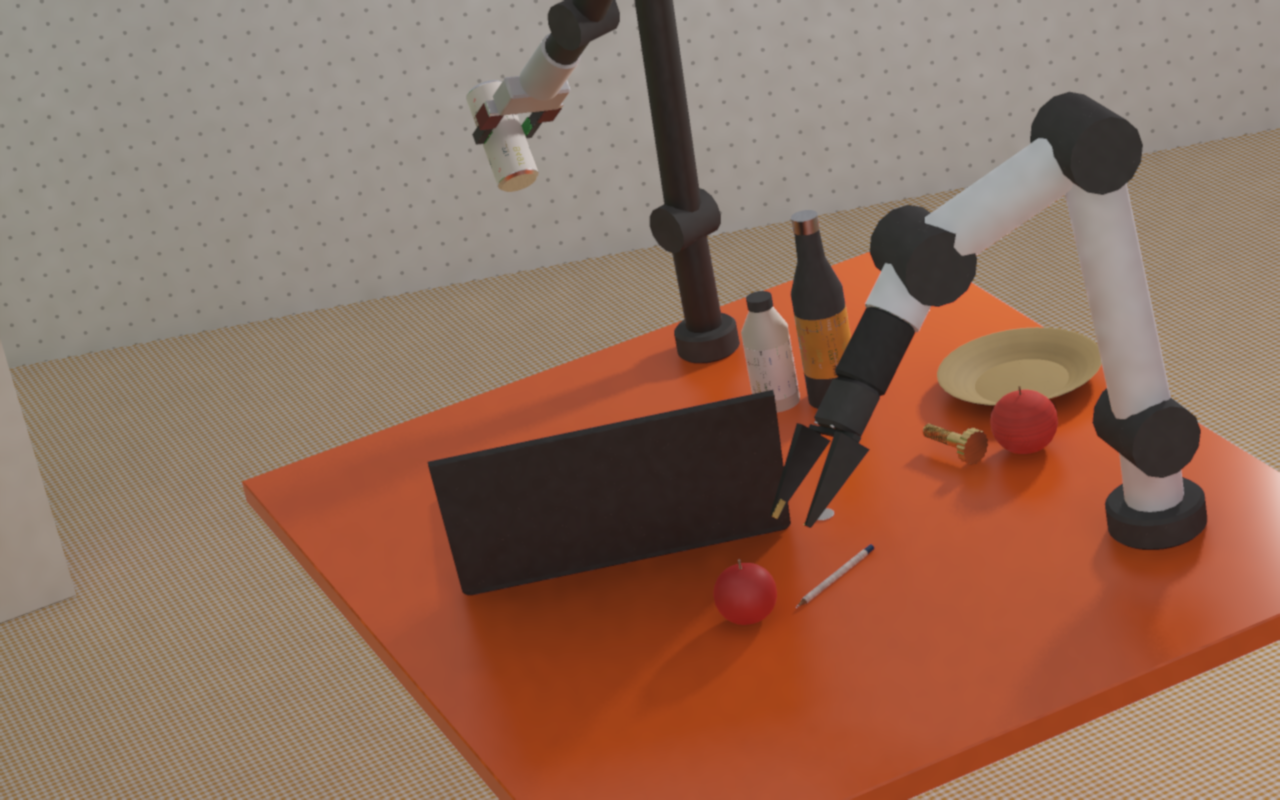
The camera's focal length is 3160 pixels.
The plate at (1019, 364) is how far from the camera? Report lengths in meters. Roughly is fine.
3.6 meters or so.
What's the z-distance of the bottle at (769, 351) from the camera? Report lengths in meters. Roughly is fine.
3.6 meters from the camera.
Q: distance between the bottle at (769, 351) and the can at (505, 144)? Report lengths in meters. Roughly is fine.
The distance is about 0.5 meters.
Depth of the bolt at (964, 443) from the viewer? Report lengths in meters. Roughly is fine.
I'd say 3.4 meters.
